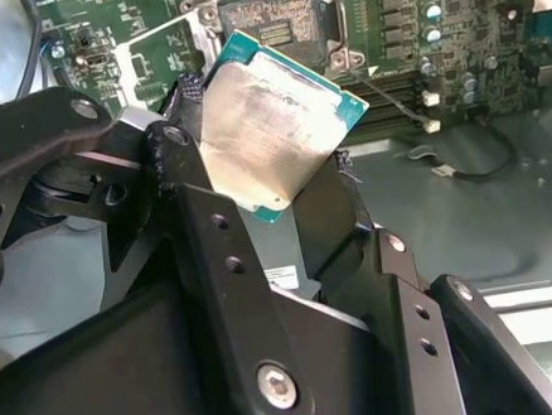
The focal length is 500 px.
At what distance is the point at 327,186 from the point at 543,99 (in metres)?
0.249

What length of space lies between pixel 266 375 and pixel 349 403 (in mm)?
19

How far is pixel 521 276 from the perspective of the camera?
9.91 inches

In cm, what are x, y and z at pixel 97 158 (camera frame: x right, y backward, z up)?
(-3.7, -10.0, 1.0)

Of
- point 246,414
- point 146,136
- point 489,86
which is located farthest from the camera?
point 489,86

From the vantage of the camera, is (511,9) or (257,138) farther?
(511,9)

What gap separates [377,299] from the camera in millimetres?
102

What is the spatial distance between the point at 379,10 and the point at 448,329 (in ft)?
0.762

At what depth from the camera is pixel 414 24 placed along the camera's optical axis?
300 mm

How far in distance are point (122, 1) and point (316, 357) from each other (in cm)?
26.2

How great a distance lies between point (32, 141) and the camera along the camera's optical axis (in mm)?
82

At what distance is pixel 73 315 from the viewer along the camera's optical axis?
273mm

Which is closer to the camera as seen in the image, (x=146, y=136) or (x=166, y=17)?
(x=146, y=136)

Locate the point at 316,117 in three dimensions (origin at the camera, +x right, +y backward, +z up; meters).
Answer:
(0.011, -0.141, 0.025)

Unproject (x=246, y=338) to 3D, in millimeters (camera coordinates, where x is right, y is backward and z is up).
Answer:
(-4, -67, -17)

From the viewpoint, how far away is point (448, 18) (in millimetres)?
300

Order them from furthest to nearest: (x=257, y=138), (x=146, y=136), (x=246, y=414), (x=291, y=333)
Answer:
(x=257, y=138) > (x=146, y=136) > (x=291, y=333) > (x=246, y=414)

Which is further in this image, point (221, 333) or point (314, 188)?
point (314, 188)

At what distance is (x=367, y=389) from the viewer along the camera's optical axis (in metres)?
0.082

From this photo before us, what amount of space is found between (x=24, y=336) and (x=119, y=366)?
24.2cm

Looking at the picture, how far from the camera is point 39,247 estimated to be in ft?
1.094

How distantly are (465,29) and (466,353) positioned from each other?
0.830 feet

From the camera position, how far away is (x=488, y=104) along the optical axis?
0.340 m
